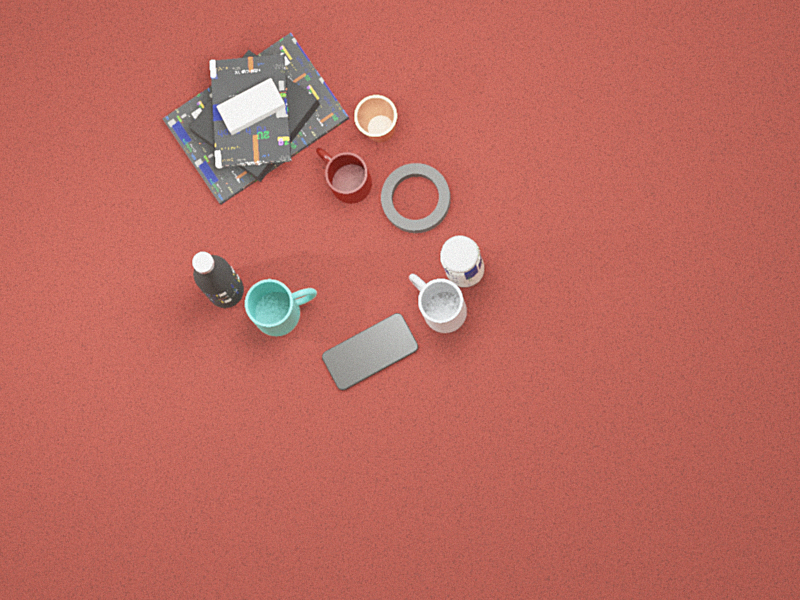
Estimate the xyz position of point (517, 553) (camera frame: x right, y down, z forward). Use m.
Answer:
(0.183, 0.396, 4.550)

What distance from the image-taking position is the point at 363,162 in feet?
15.12

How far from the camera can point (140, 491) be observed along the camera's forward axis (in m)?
4.62

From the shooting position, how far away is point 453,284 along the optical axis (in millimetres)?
4539

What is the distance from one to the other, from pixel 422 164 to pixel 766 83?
0.56 m

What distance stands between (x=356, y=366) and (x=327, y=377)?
5.0 cm

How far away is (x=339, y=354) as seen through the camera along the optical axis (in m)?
4.62

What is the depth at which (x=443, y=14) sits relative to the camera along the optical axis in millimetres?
4719

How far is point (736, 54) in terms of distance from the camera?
183.54 inches

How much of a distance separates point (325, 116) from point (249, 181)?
0.528ft

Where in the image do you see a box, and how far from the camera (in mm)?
(251,106), 4627 mm

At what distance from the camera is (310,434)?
461.4 centimetres

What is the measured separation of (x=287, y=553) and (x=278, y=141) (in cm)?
65.3

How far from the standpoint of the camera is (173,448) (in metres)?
4.63

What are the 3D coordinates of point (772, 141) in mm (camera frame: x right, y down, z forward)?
(592, -252, 4631)

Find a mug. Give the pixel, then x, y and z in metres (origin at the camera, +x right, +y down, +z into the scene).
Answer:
(347, 176), at (-0.084, -0.198, 4.681)
